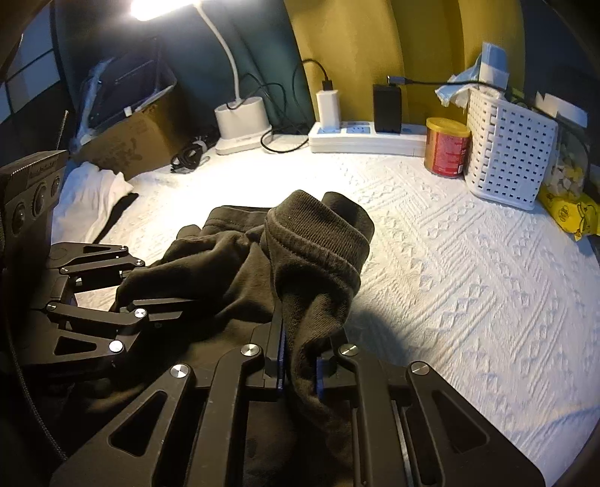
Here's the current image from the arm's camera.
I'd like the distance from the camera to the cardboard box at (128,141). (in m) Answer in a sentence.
It's 0.325 meters away.
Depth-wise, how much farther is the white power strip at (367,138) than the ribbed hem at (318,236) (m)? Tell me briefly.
Approximately 0.180 meters.
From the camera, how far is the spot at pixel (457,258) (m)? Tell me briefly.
Maybe 0.154 meters.
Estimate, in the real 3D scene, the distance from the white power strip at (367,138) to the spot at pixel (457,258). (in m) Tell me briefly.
0.198 meters
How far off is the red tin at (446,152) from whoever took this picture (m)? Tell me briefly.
Depth: 0.209 meters.
